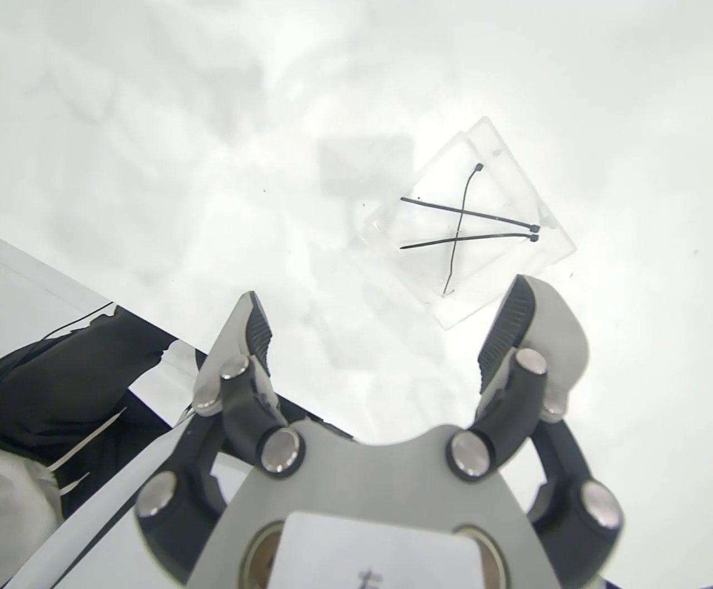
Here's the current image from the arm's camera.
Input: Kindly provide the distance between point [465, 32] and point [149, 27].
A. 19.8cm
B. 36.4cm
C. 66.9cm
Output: A
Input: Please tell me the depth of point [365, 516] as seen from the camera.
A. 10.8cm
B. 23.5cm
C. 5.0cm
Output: C
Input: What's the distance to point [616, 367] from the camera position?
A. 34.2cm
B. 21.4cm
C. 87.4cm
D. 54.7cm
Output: B
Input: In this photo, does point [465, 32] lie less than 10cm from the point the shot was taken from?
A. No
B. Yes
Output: A
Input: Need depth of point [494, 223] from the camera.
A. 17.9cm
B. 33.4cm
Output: A
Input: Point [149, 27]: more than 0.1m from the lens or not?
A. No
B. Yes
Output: B
